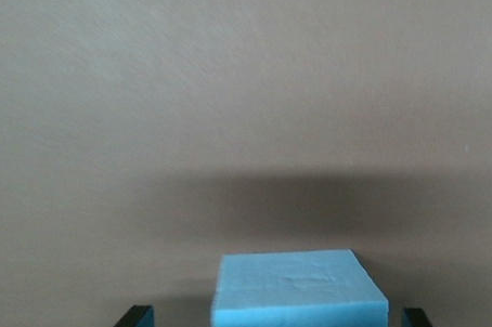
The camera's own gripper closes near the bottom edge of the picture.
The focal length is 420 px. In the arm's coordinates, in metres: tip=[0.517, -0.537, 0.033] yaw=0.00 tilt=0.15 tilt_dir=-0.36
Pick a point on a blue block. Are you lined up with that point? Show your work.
Blue block: pixel (298, 317)
Where the gripper would land: (279, 316)
Offset right in the picture: about 0.005 m
Offset up in the picture: about 0.014 m
Picture right, in the arm's axes = (cos(yaw), sin(yaw)) = (cos(0.00), sin(0.00)) = (1.000, 0.000)
Picture up, in the arm's axes = (-sin(yaw), cos(yaw)) = (0.000, 1.000)
Move = offset right * picture right + offset up * picture up = 0.005 * (1.000, 0.000) + 0.014 * (0.000, 1.000) = (0.005, 0.014) m
Goal = tip + move = (0.517, -0.537) + (0.005, 0.014) = (0.522, -0.523) m
Distance to move = sqrt(0.005^2 + 0.014^2) = 0.015 m
Lined up (within 0.02 m)? 0.015 < 0.02, so yes
